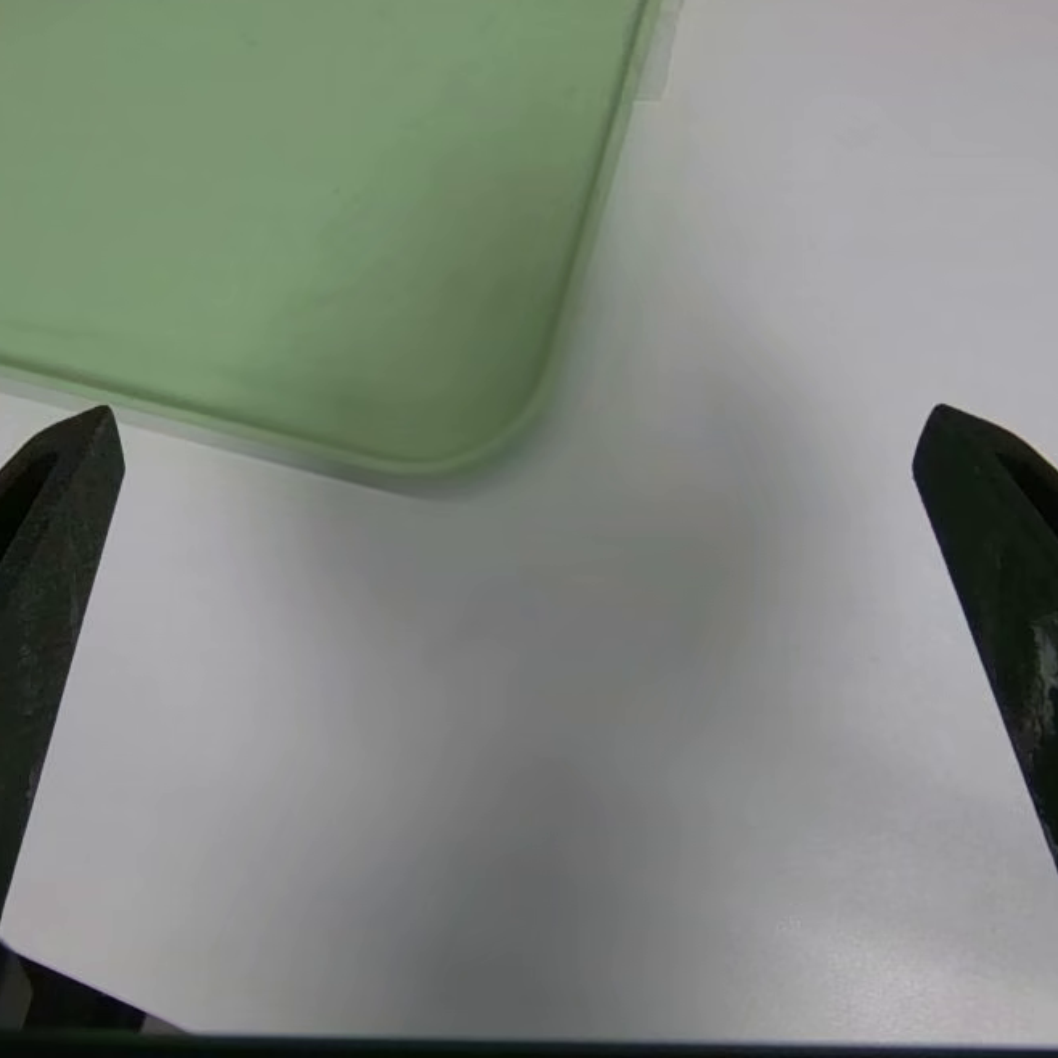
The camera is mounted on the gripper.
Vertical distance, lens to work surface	9.7 inches
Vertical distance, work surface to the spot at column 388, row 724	0.0 inches
